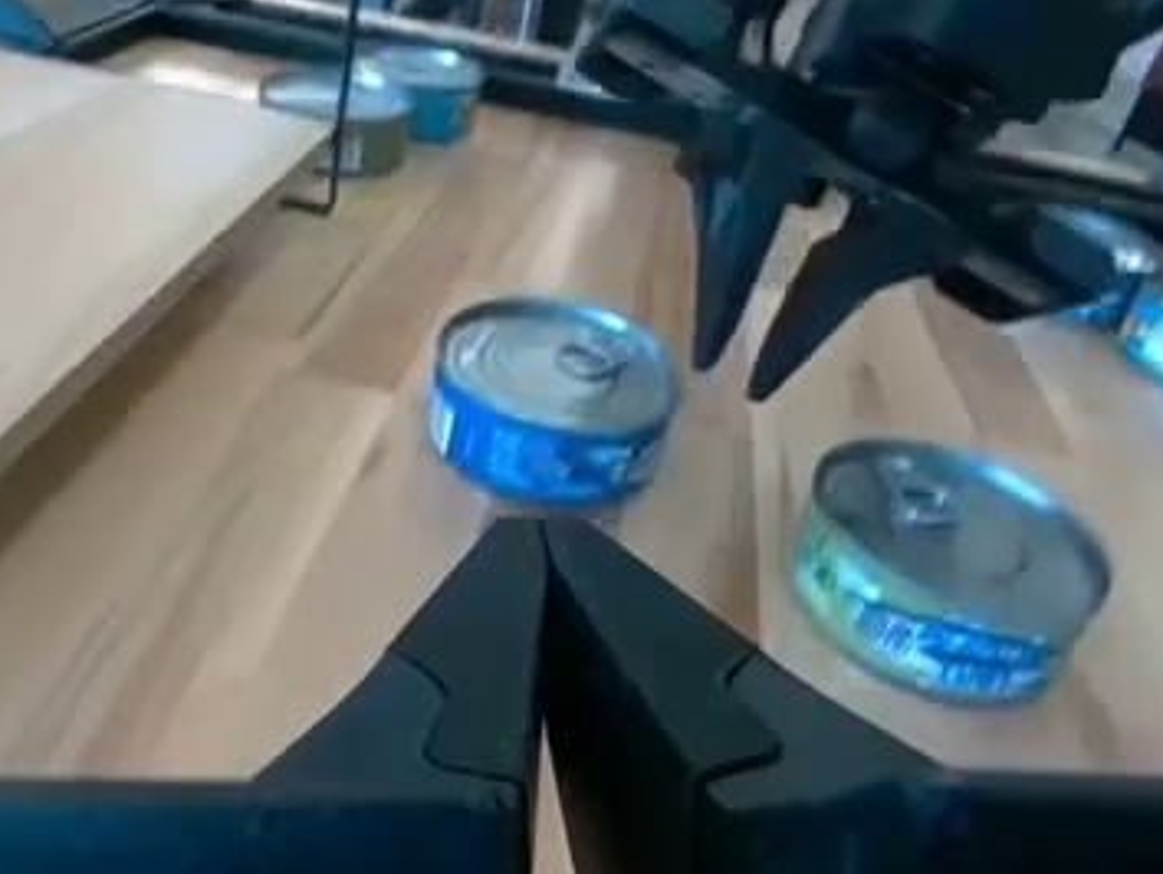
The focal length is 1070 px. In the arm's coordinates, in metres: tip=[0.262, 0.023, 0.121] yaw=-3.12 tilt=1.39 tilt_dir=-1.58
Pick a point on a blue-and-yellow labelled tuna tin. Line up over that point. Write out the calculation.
Blue-and-yellow labelled tuna tin: pixel (556, 376)
Going straight down, the gripper lands: below the picture
Error right in the picture ≈ 0.038 m
Error up in the picture ≈ 0.220 m
Picture right, in the arm's axes = (cos(yaw), sin(yaw)) = (cos(-3.12), sin(-3.12)) = (-1.000, -0.022)
Picture up, in the arm's axes = (-sin(yaw), cos(yaw)) = (0.022, -1.000)
Move = error right · picture right + error up · picture up = 0.038 · (-1.000, -0.022) + 0.220 · (0.022, -1.000) = (-0.033, -0.221) m
Target = tip + move = (0.262, 0.023) + (-0.033, -0.221) = (0.229, -0.198) m
Length of the move = √((-0.033)² + (-0.221)²) = 0.223 m
Lined up before the move (within 0.02 m)? 0.223 ≥ 0.02, so no
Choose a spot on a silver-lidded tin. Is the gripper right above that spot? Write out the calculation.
Silver-lidded tin: pixel (951, 566)
Going straight down, the gripper lands: below the picture
Error right in the picture ≈ 0.146 m
Error up in the picture ≈ 0.148 m
Picture right, in the arm's axes = (cos(yaw), sin(yaw)) = (cos(-3.12), sin(-3.12)) = (-1.000, -0.022)
Picture up, in the arm's axes = (-sin(yaw), cos(yaw)) = (0.022, -1.000)
Move = error right · picture right + error up · picture up = 0.146 · (-1.000, -0.022) + 0.148 · (0.022, -1.000) = (-0.143, -0.151) m
Target = tip + move = (0.262, 0.023) + (-0.143, -0.151) = (0.119, -0.128) m
Length of the move = √((-0.143)² + (-0.151)²) = 0.208 m
Lined up (within 0.02 m)? 0.208 ≥ 0.02, so no
